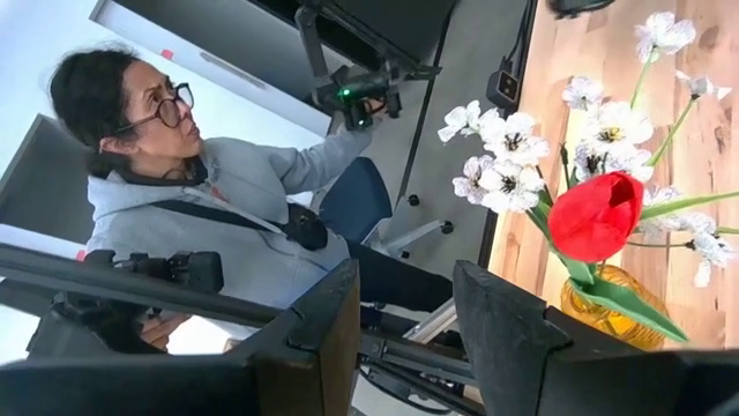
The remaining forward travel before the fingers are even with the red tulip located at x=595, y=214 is 1.2 inches.
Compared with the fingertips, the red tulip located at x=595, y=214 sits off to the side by 2.7 inches right.
